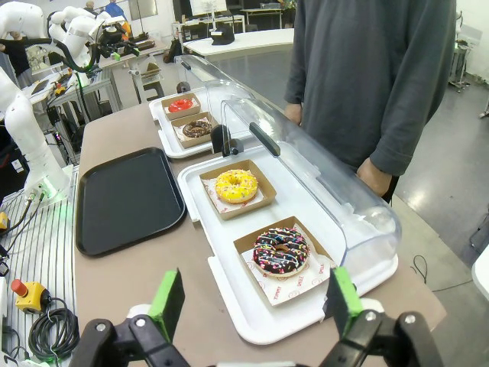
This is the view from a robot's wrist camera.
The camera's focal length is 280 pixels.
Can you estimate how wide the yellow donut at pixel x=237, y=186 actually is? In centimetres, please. It's about 8.9 centimetres across.
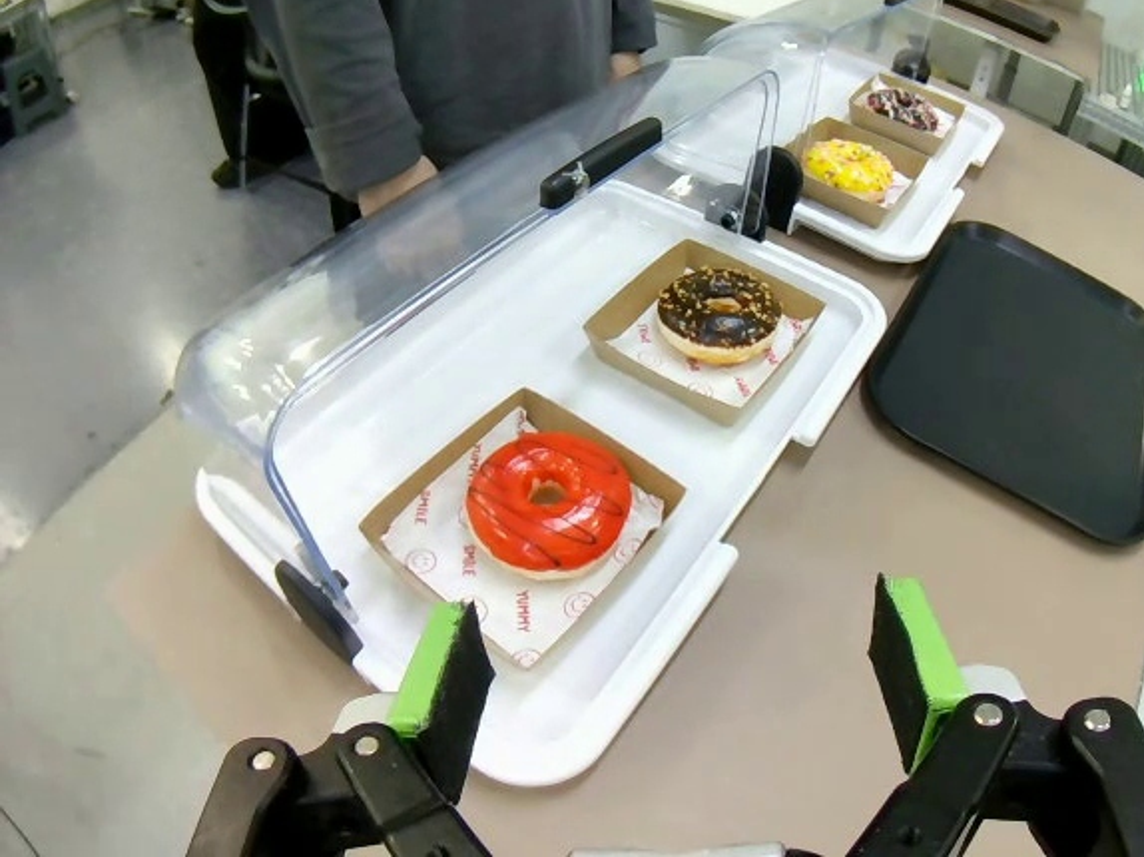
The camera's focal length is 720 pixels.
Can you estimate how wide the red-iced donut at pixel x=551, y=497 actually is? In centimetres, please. It's about 9.0 centimetres across.
